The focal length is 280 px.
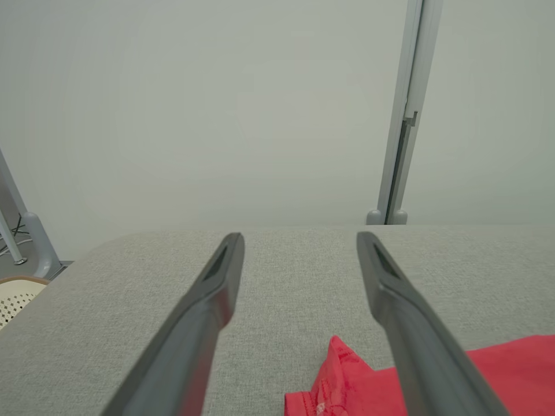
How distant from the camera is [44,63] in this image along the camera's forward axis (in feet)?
2.149

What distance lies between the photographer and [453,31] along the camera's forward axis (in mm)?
579

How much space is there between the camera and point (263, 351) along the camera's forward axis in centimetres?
24.4

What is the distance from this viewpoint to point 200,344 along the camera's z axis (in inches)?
2.67

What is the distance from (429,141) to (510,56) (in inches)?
9.78

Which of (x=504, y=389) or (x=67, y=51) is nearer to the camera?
(x=504, y=389)

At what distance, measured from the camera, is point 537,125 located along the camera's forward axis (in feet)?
2.104

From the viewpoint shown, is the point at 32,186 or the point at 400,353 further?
the point at 32,186

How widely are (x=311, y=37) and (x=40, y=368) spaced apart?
0.680m

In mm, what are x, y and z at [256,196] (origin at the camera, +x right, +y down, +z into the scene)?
(-55, -30, 774)

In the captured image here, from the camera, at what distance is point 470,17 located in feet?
1.850

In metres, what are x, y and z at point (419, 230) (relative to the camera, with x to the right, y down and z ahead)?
(0.229, 0.037, 0.435)

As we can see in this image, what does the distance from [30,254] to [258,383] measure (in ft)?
4.001

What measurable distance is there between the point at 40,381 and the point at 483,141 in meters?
0.898

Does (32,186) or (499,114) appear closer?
(499,114)

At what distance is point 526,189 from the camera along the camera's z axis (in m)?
0.716

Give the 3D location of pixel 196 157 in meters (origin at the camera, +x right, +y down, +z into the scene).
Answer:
(-0.200, -0.125, 0.735)

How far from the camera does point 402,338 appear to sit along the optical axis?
0.064 metres

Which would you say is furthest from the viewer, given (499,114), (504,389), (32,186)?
(32,186)

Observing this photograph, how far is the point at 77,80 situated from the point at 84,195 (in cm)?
28.9

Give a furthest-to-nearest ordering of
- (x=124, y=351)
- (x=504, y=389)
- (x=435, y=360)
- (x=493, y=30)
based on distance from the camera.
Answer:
(x=493, y=30) → (x=124, y=351) → (x=504, y=389) → (x=435, y=360)

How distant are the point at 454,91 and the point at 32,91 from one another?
0.970 metres

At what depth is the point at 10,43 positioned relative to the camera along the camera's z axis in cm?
63.8
